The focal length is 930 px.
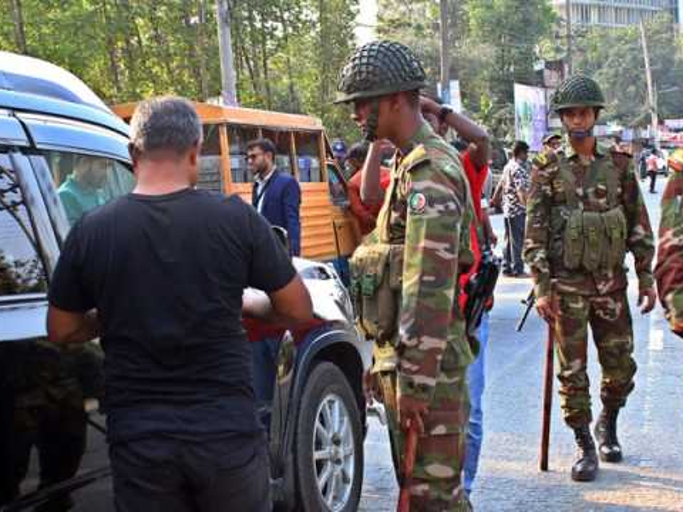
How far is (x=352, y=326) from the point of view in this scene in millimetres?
4356

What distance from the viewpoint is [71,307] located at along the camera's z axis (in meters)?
2.36

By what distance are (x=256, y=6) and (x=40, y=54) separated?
882 centimetres

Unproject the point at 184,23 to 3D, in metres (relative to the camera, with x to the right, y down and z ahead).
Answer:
(-4.15, -6.14, 24.51)

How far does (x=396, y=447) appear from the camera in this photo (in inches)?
124

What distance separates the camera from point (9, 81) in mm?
2850

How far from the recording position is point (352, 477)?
13.8ft

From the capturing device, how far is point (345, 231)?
11.9 m

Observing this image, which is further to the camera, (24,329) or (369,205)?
(369,205)

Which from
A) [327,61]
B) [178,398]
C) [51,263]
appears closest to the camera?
[178,398]

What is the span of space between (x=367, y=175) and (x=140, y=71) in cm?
2274

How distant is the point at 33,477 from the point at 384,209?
4.56ft

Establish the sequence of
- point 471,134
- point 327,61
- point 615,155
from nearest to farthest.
point 471,134 → point 615,155 → point 327,61

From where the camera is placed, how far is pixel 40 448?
8.20 feet

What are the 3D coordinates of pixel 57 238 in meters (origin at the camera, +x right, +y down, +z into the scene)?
(-0.86, -0.05, 2.80)

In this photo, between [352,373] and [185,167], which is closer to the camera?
[185,167]

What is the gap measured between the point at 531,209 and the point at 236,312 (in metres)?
2.92

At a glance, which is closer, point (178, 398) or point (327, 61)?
point (178, 398)

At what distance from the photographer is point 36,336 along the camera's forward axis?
2.56 m

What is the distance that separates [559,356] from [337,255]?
703 centimetres

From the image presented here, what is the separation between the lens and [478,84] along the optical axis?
186ft

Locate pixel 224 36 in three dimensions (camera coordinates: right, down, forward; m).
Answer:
(-2.24, -4.19, 17.70)

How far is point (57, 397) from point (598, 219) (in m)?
3.11
